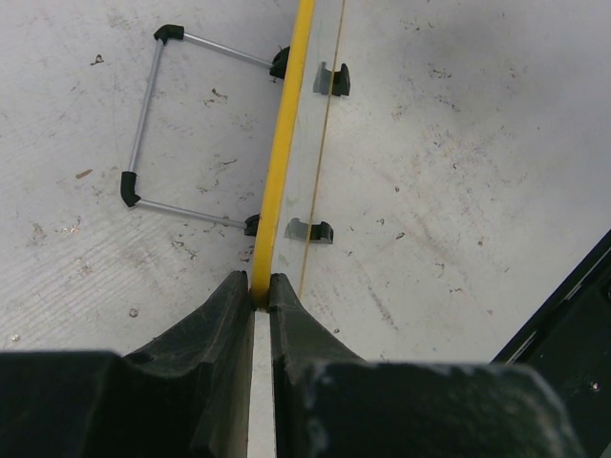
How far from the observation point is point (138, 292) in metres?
0.300

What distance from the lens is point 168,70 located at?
0.333 metres

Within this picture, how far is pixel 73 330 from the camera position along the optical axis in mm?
279

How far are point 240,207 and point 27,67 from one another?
190 millimetres

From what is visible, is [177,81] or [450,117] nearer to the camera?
[177,81]

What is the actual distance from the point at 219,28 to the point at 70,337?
0.914 ft

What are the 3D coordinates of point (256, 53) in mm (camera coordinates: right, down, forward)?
(-44, -156, 366)

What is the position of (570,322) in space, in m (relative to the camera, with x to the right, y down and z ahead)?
(0.284, 0.101, 0.462)

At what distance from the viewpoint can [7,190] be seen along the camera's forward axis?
27.5 centimetres

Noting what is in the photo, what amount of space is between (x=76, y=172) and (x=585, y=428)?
54.8 cm

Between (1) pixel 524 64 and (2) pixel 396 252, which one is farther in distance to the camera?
(1) pixel 524 64

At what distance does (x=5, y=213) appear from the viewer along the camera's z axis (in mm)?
272

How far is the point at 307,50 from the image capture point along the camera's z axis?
0.457 feet

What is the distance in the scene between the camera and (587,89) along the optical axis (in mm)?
537

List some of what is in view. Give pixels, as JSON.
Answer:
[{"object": "wire stand", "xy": [142, 114]}]

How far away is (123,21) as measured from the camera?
32.4cm

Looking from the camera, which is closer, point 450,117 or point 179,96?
point 179,96

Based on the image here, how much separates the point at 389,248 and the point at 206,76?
222 millimetres
